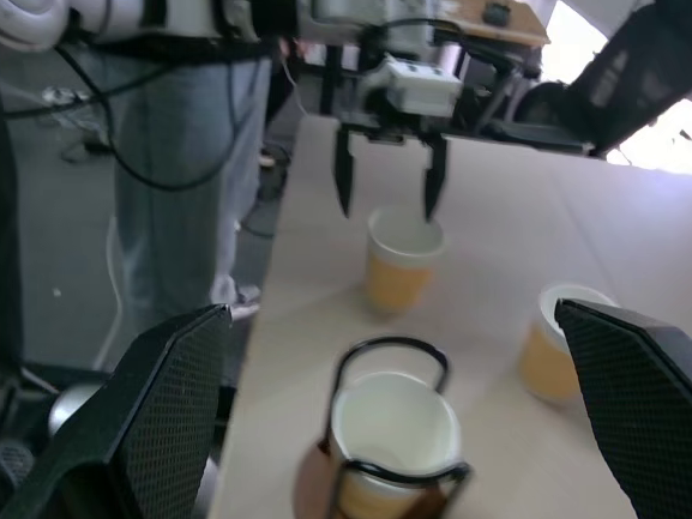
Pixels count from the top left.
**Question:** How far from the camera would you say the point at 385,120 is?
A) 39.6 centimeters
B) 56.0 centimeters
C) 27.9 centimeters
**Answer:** A

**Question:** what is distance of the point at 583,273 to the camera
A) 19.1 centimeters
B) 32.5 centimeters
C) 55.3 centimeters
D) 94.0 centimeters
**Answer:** C

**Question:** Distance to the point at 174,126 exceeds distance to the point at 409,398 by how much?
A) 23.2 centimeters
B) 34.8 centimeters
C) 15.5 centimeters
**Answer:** B

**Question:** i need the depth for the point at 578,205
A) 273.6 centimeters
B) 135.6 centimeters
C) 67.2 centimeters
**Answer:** C

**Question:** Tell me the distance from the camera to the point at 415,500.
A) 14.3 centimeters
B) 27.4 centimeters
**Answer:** B

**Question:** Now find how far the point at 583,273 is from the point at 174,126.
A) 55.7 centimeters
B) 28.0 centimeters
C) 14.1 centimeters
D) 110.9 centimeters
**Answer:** A

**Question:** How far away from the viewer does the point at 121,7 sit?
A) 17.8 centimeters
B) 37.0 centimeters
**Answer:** B

